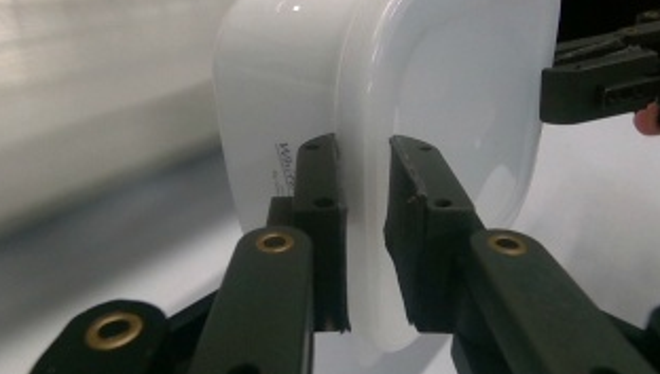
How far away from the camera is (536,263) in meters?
0.070

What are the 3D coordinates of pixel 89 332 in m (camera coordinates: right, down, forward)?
(-0.031, 0.019, 0.058)

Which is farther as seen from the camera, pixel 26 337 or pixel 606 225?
pixel 606 225

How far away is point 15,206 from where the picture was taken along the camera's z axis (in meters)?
0.180

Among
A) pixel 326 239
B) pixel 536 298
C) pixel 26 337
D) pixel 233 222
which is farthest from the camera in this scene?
pixel 233 222

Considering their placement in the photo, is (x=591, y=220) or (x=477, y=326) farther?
(x=591, y=220)

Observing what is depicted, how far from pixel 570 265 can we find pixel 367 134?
233mm

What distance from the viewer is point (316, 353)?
0.196 m

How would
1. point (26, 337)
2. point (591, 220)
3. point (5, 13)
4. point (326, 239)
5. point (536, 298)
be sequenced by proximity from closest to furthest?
point (536, 298) → point (326, 239) → point (26, 337) → point (5, 13) → point (591, 220)

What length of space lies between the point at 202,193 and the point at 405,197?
0.158 meters

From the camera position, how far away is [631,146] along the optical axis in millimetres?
418

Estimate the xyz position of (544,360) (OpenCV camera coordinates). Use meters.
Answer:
(0.025, 0.020, 0.052)

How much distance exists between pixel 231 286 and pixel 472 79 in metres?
0.129

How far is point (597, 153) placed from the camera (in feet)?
1.276

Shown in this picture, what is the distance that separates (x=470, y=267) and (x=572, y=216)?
0.935ft

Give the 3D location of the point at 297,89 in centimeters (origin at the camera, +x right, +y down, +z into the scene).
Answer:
(-0.9, -2.8, 13.3)

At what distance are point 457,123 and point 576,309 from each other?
4.46 inches

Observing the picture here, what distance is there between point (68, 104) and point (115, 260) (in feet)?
0.279

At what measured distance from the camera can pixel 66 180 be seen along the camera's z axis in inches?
7.63

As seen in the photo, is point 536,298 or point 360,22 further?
point 360,22

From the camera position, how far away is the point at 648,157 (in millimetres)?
417

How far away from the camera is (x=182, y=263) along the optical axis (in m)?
0.203

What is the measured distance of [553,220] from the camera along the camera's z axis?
0.308 m
